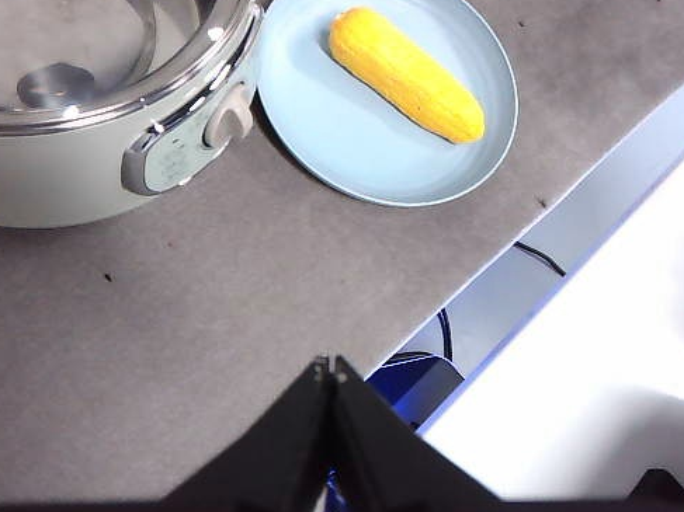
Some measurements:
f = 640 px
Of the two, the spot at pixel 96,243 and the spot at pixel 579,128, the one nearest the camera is the spot at pixel 96,243.
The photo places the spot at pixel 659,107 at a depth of 54 centimeters.
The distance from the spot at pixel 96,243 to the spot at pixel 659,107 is 46 centimeters.
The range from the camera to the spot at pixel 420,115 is 46 centimeters.
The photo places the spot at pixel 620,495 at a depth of 42 centimeters.
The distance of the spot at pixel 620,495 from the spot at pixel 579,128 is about 27 centimeters.
